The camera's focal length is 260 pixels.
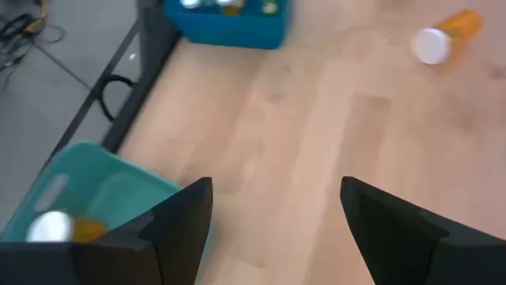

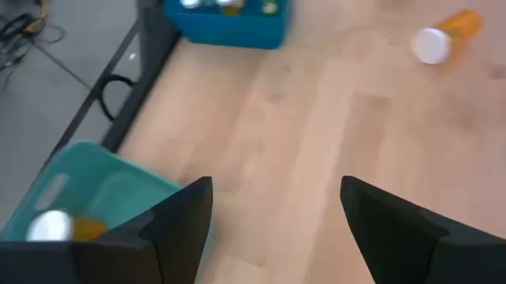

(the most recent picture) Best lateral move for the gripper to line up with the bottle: right.
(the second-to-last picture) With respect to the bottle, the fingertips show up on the left side of the frame.
